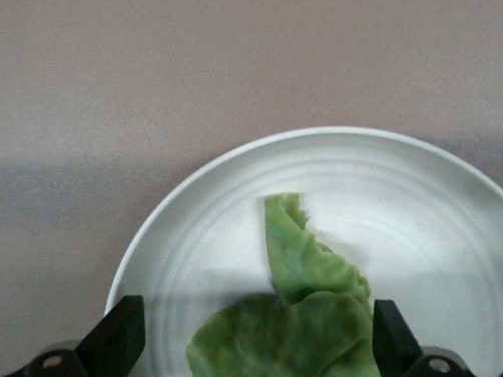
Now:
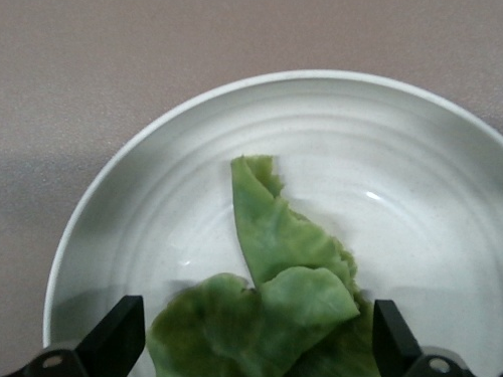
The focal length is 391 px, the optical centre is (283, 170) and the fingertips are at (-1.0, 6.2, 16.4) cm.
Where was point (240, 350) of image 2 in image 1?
[273, 362]
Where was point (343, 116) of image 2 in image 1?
[362, 161]
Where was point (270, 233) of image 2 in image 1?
[297, 261]
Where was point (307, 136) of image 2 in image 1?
[330, 176]
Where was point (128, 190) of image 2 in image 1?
[173, 222]
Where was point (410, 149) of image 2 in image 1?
[418, 189]
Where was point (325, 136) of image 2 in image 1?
[345, 177]
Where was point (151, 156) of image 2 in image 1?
[195, 193]
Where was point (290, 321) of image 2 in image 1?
[316, 338]
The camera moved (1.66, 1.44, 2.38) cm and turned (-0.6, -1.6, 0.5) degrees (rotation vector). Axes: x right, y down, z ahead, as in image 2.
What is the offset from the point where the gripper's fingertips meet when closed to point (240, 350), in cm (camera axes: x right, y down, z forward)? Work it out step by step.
Same point in image 1: (273, 362)
Lens distortion: small
Without the rotation = (273, 362) rotated by (0.6, 1.6, -0.5) degrees = (286, 357)
Parallax in x = 286 - 240 = 46 px
Pixels from centre = 286 - 283 = 3 px
Depth = (focal length × move right - pixels from centre × move ahead) / parallax = (391 × 1.66 - 3 × 2.38) / 46 = (649.06 - 7.14) / 46 = 641.92 / 46 = 14.0 cm
Right of the camera = (x - centre x) × depth / focal length = (240 - 283) × 14.0 / 391 = -1.5 cm
Down from the camera = (y - centre y) × depth / focal length = (350 - 170) × 14.0 / 391 = 6.4 cm
Offset = (right, down, depth) - fingertips = (-1.5, 6.4, 14.0) - (-1.0, 6.2, 16.4) = (-0.5, 0.2, -2.4) cm
Between the fingers? yes
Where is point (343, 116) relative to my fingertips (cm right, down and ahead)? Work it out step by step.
Same point in image 1: (362, 161)
Lens distortion: small
Without the rotation = (362, 161) rotated by (0.6, 1.6, -0.5) degrees = (373, 156)
Parallax in y = 156 - 116 = 40 px
Pixels from centre = 156 - 170 = -14 px
Depth = (focal length × move down - pixels from centre × move ahead) / parallax = (391 × 1.44 - (-14) × 2.38) / 40 = (563.04 - (-33.32)) / 40 = 596.36 / 40 = 14.9 cm
Right of the camera = (x - centre x) × depth / focal length = (343 - 283) × 14.9 / 391 = 2.3 cm
Down from the camera = (y - centre y) × depth / focal length = (116 - 170) × 14.9 / 391 = -2.1 cm
Offset = (right, down, depth) - fingertips = (2.3, -2.1, 14.9) - (-1.0, 6.2, 16.4) = (3.3, -8.3, -1.5) cm
Between the fingers? no
